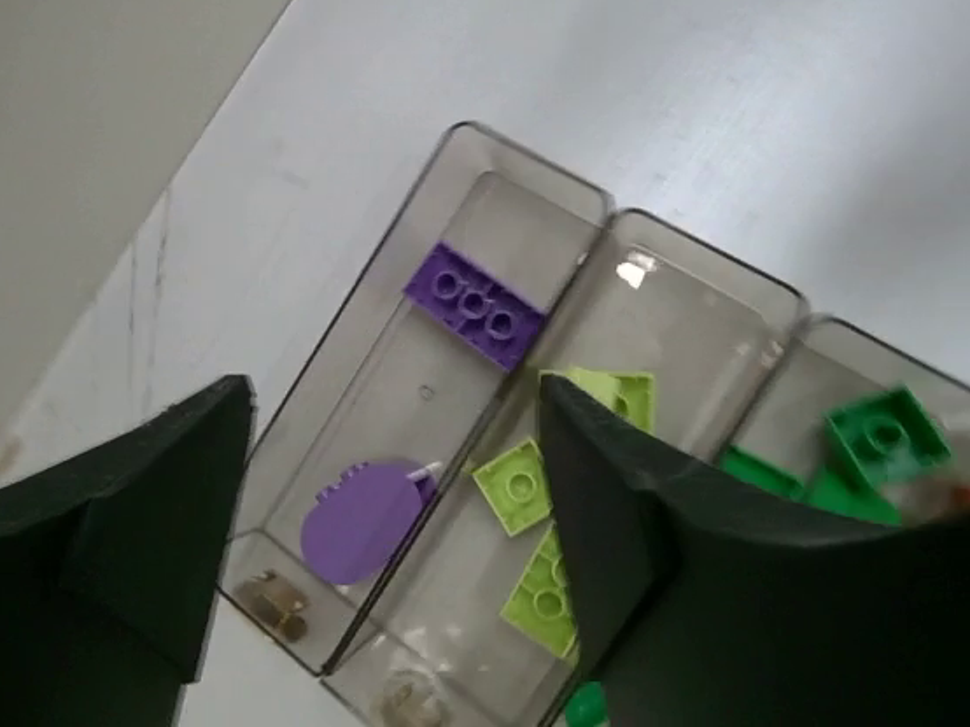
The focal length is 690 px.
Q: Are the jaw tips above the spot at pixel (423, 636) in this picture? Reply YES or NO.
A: YES.
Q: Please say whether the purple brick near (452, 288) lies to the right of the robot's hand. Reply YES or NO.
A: YES
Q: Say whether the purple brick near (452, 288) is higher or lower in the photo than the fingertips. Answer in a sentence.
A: The purple brick near (452, 288) is higher in the photo.
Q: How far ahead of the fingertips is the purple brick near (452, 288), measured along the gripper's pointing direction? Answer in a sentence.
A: The axial distance from the jaws to the purple brick near (452, 288) is 13 centimeters.
